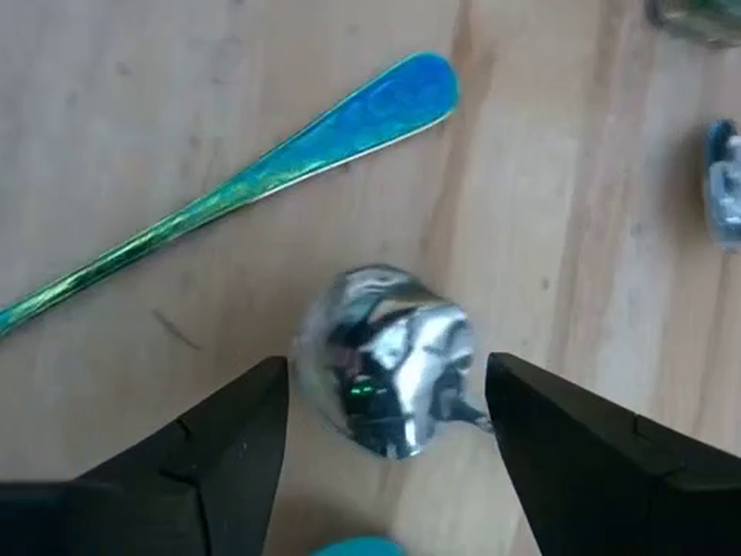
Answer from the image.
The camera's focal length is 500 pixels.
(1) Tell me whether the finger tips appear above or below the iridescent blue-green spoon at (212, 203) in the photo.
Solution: below
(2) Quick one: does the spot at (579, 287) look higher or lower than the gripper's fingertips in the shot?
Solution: higher
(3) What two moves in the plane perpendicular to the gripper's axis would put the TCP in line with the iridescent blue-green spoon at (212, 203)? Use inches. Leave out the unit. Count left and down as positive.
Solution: [+1.5, -1.4]
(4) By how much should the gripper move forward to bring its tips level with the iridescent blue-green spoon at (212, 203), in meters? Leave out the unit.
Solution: 0.010
